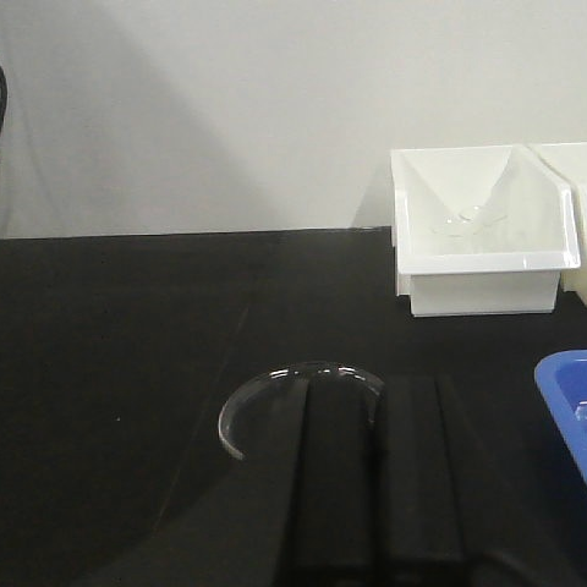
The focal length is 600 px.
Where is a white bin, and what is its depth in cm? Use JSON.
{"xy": [484, 226], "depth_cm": 69.1}
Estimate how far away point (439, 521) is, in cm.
7.4
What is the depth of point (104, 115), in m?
0.748
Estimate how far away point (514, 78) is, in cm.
71.9
